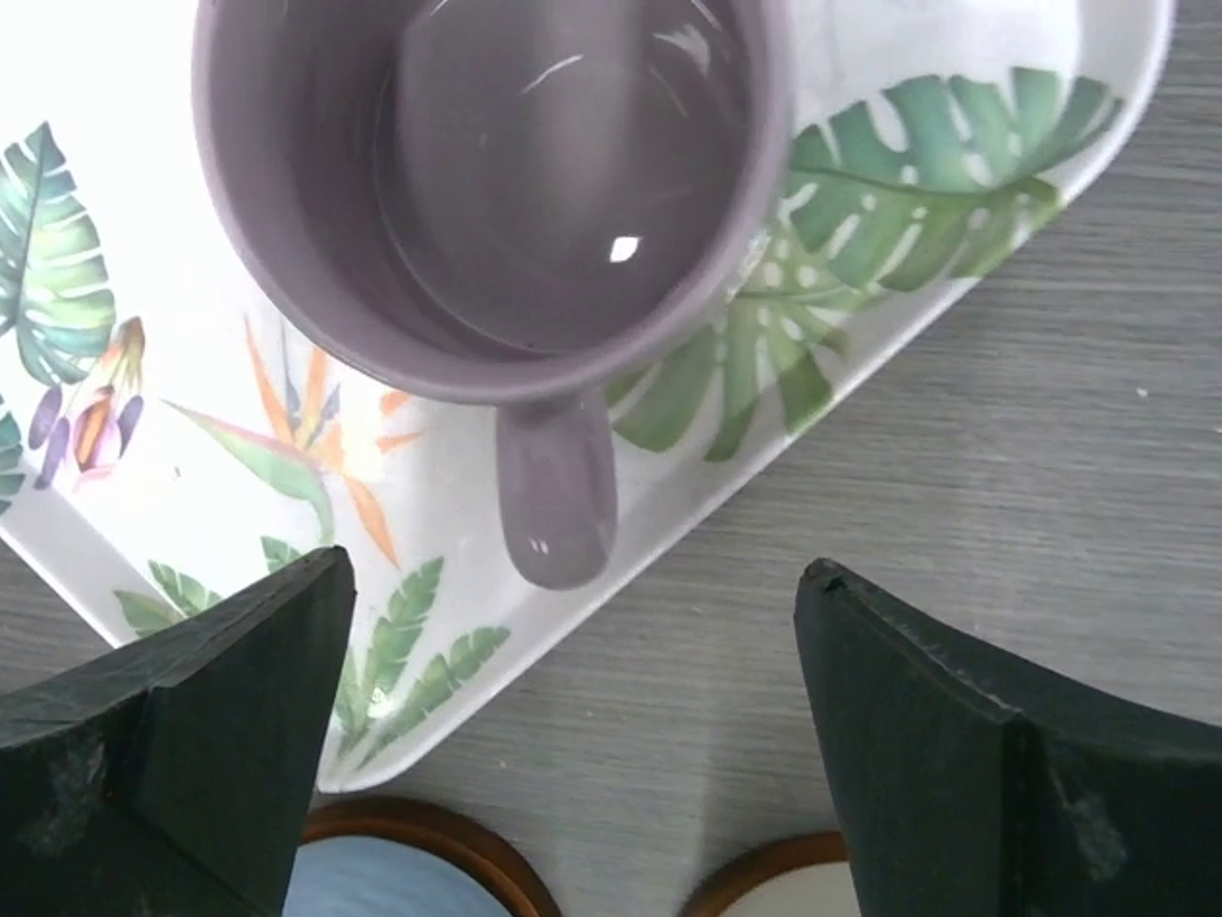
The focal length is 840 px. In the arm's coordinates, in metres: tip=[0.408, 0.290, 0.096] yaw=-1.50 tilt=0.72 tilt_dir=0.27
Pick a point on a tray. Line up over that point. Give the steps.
Tray: at (20, 294)
Going straight down, the gripper lands at: (572, 570)
Offset right in the picture ≈ -0.172 m
Offset up in the picture ≈ 0.052 m
Picture right, in the arm's axes = (cos(yaw), sin(yaw)) = (cos(-1.50), sin(-1.50)) = (0.071, -0.997)
Picture up, in the arm's axes = (-sin(yaw), cos(yaw)) = (0.997, 0.071)
Move = offset right × picture right + offset up × picture up = -0.172 × (0.071, -0.997) + 0.052 × (0.997, 0.071) = (0.040, 0.175) m
Target = tip + move = (0.408, 0.290) + (0.040, 0.175) = (0.448, 0.465) m
Length of the move = √(0.040² + 0.175²) = 0.180 m
Lined up already (within 0.02 m)? 0.180 ≥ 0.02, so no
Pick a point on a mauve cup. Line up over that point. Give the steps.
Mauve cup: at (333, 240)
Going straight down, the gripper lands at: (572, 570)
Offset right in the picture ≈ -0.048 m
Offset up in the picture ≈ 0.060 m
Picture right, in the arm's axes = (cos(yaw), sin(yaw)) = (cos(-1.50), sin(-1.50)) = (0.071, -0.997)
Picture up, in the arm's axes = (-sin(yaw), cos(yaw)) = (0.997, 0.071)
Move = offset right × picture right + offset up × picture up = -0.048 × (0.071, -0.997) + 0.060 × (0.997, 0.071) = (0.056, 0.052) m
Target = tip + move = (0.408, 0.290) + (0.056, 0.052) = (0.464, 0.342) m
Length of the move = √(0.056² + 0.052²) = 0.076 m
Lined up already (within 0.02 m)? 0.076 ≥ 0.02, so no
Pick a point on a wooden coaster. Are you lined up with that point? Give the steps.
Wooden coaster: at (406, 821)
Going straight down, the gripper lands at: (572, 570)
Offset right in the picture ≈ -0.065 m
Offset up in the picture ≈ -0.105 m
Picture right, in the arm's axes = (cos(yaw), sin(yaw)) = (cos(-1.50), sin(-1.50)) = (0.071, -0.997)
Picture up, in the arm's axes = (-sin(yaw), cos(yaw)) = (0.997, 0.071)
Move = offset right × picture right + offset up × picture up = -0.065 × (0.071, -0.997) + (-0.105) × (0.997, 0.071) = (-0.109, 0.057) m
Target = tip + move = (0.408, 0.290) + (-0.109, 0.057) = (0.299, 0.347) m
Length of the move = √((-0.109)² + 0.057²) = 0.123 m
Lined up (within 0.02 m)? 0.123 ≥ 0.02, so no
